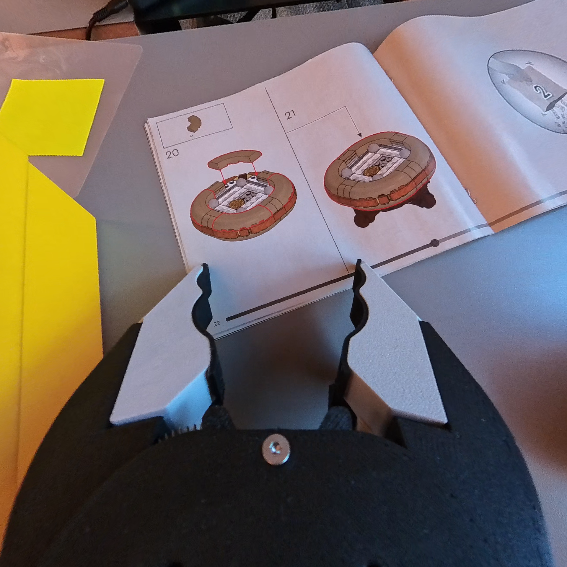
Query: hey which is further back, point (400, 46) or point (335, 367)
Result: point (400, 46)
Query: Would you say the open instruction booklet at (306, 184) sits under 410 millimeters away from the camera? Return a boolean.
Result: true
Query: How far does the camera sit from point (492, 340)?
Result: 137 millimeters
